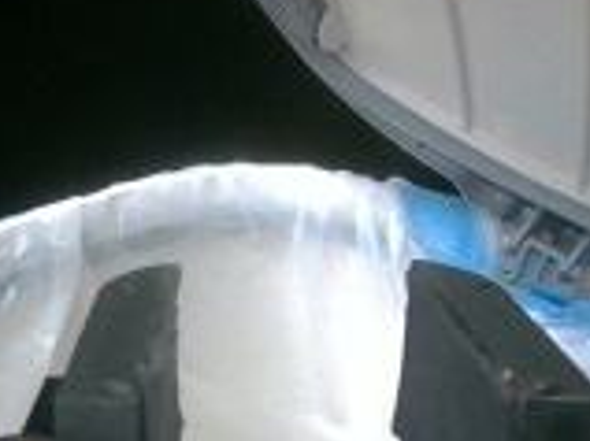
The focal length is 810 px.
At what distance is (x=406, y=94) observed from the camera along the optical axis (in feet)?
0.717

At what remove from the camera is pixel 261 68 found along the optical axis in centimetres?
69.4

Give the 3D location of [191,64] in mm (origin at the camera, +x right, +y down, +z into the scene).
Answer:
(-92, -134, 702)

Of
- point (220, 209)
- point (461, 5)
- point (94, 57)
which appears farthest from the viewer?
point (94, 57)

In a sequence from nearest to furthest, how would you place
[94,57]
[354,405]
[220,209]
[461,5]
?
[461,5] < [220,209] < [354,405] < [94,57]

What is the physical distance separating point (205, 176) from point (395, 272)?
0.195ft

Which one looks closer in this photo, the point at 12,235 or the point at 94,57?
the point at 12,235

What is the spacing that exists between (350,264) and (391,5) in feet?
0.250

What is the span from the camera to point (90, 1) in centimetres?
66.4

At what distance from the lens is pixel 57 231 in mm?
200

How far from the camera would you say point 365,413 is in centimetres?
26.0

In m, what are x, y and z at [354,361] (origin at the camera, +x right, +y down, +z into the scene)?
(0.018, 0.044, 0.250)

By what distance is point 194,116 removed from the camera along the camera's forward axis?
731mm

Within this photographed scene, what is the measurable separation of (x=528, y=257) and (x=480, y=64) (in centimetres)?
5.2

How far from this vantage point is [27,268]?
194 millimetres

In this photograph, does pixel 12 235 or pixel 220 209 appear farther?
pixel 220 209

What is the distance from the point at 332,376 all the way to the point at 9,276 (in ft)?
0.362

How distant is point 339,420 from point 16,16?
52.4 cm

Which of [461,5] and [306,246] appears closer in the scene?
[461,5]

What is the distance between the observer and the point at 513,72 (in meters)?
0.181

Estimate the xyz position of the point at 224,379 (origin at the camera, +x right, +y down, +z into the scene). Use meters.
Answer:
(-0.024, 0.052, 0.261)

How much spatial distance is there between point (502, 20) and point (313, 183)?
0.080 meters

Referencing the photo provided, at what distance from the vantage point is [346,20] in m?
0.210
